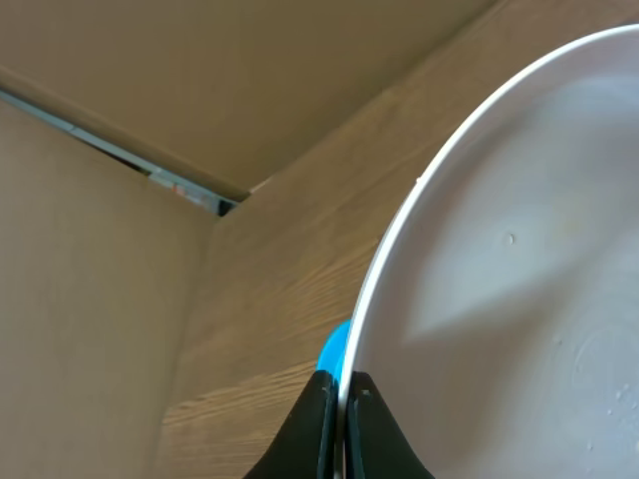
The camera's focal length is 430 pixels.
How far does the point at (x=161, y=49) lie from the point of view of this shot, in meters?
0.634 m
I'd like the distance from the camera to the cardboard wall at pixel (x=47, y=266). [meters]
0.708 m
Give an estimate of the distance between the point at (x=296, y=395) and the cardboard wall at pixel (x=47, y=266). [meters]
0.484 m
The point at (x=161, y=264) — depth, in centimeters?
82.9 cm
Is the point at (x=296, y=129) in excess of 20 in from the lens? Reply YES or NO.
YES
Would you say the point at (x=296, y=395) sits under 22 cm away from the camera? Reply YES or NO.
NO
